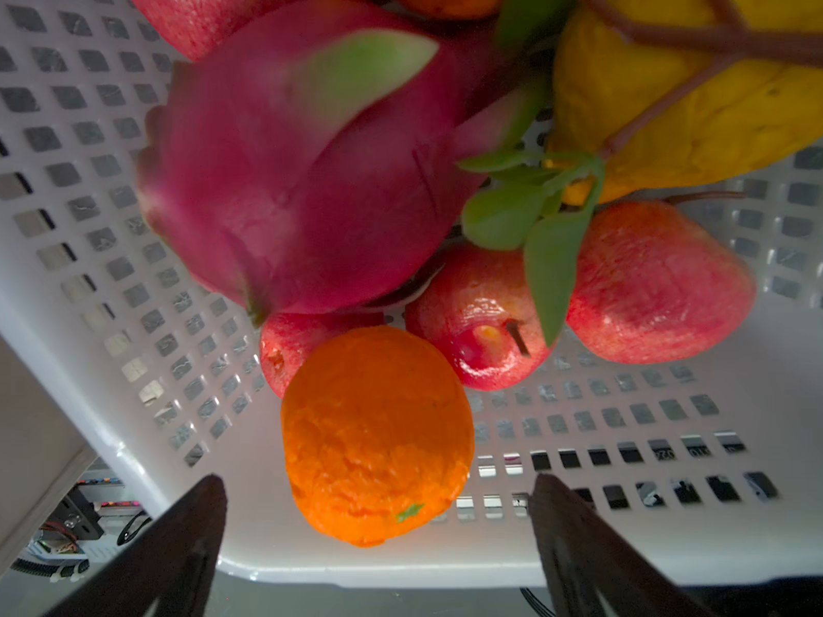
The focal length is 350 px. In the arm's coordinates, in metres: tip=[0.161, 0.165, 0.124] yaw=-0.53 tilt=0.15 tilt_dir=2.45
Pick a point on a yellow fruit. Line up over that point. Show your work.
Yellow fruit: at (681, 107)
Spot straight below the gripper: (374, 494)
Error right in the picture: about 0.064 m
Error up in the picture: about 0.089 m
Picture right, in the arm's axes = (cos(yaw), sin(yaw)) = (cos(-0.53), sin(-0.53)) = (0.863, -0.506)
Picture up, in the arm's axes = (-sin(yaw), cos(yaw)) = (0.506, 0.863)
Move = error right * picture right + error up * picture up = 0.064 * (0.863, -0.506) + 0.089 * (0.506, 0.863) = (0.100, 0.044) m
New position = tip + move = (0.161, 0.165) + (0.100, 0.044) = (0.261, 0.209) m
Length of the move = sqrt(0.100^2 + 0.044^2) = 0.109 m
Already lined up (within 0.02 m)? 0.109 >= 0.02, so no
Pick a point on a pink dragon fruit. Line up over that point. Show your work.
Pink dragon fruit: at (306, 203)
Spot straight below the gripper: (374, 494)
Error right in the picture: about -0.020 m
Error up in the picture: about 0.069 m
Picture right, in the arm's axes = (cos(yaw), sin(yaw)) = (cos(-0.53), sin(-0.53)) = (0.863, -0.506)
Picture up, in the arm's axes = (-sin(yaw), cos(yaw)) = (0.506, 0.863)
Move = error right * picture right + error up * picture up = -0.020 * (0.863, -0.506) + 0.069 * (0.506, 0.863) = (0.018, 0.070) m
New position = tip + move = (0.161, 0.165) + (0.018, 0.070) = (0.179, 0.235) m
Length of the move = sqrt(0.018^2 + 0.070^2) = 0.072 m
Already lined up (within 0.02 m)? 0.072 >= 0.02, so no
